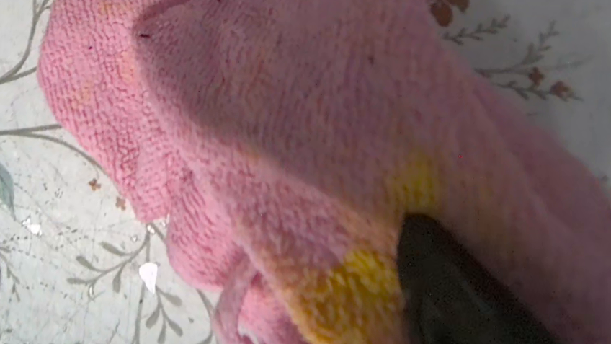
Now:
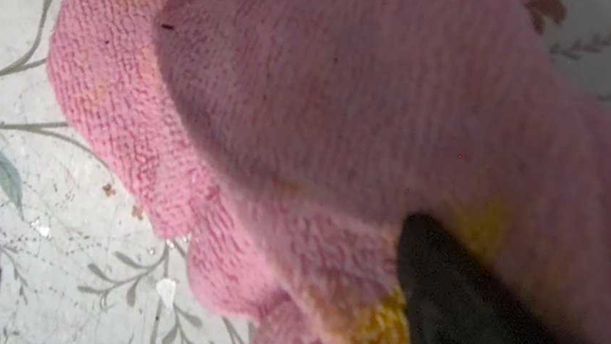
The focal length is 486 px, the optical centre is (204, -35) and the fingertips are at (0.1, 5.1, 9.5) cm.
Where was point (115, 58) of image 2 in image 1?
[98, 62]
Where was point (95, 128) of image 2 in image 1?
[81, 124]
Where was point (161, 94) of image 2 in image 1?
[139, 90]
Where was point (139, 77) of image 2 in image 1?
[119, 77]
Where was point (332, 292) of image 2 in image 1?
[285, 250]
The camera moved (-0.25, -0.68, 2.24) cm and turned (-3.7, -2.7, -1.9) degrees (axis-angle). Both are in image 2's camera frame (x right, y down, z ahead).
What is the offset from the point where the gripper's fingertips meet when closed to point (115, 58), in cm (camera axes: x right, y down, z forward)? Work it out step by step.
Same point in image 1: (98, 62)
Lens distortion: small
Without the rotation = (98, 62) rotated by (3.7, 2.7, 1.9) degrees = (120, 26)
Shift in y = 26 - 58 = -32 px
Pixels from centre = 26 - (-35) = 61 px
Depth = (focal length · move down - pixels from centre · move ahead) / shift = (486 · (-0.68) - 61 · 2.24) / (-32) = (-330.48 - 136.64) / (-32) = -467.12 / (-32) = 14.6 cm
Right of the camera ≈ -2.7 cm
Down from the camera ≈ 2.6 cm
Offset = (right, down, depth) - fingertips = (-2.7, 2.6, 14.6) - (0.1, 5.1, 9.5) = (-2.8, -2.5, 5.1) cm
Would the fingertips close on that exact spot? no
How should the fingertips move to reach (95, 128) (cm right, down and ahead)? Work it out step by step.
Same point in image 1: (81, 124)
Lens distortion: small
Without the rotation = (81, 124) rotated by (3.7, 2.7, 1.9) degrees = (103, 85)
Shift in y = 85 - 128 = -43 px
Pixels from centre = 85 - (-35) = 120 px
Depth = (focal length · move down - pixels from centre · move ahead) / shift = (486 · (-0.68) - 120 · 2.24) / (-43) = (-330.48 - 268.8) / (-43) = -599.28 / (-43) = 13.9 cm
Right of the camera ≈ -3.1 cm
Down from the camera ≈ 4.3 cm
Offset = (right, down, depth) - fingertips = (-3.1, 4.3, 13.9) - (0.1, 5.1, 9.5) = (-3.2, -0.8, 4.4) cm
Would the fingertips close on that exact spot? no
